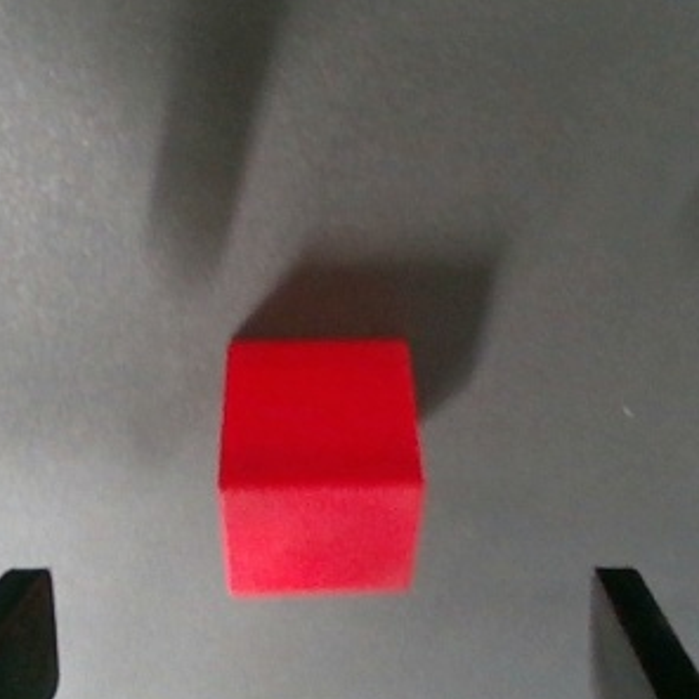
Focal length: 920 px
(1) Does the red cube at (324, 497) fit in 6 cm of space side to side? Answer in JSON.
Solution: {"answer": true}
(2) What depth would a depth sensor at the camera report for the red cube at (324, 497) in cm? Answer in JSON.
Solution: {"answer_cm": 15.0}
